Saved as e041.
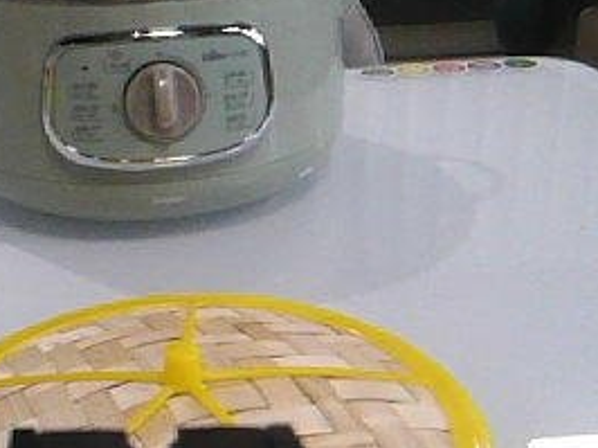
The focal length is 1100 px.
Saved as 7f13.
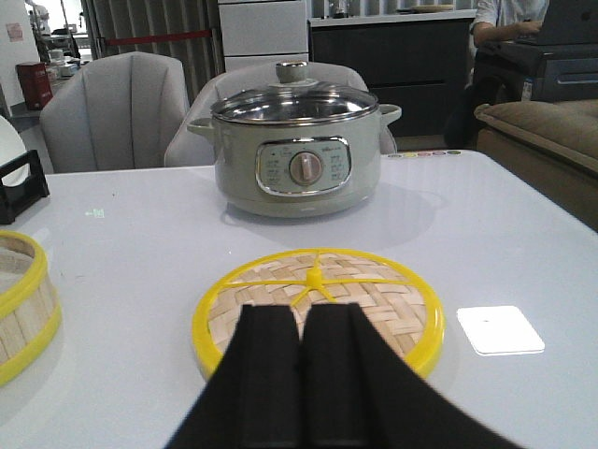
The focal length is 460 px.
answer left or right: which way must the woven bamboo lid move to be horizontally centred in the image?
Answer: Left
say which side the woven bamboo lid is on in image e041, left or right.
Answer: Left
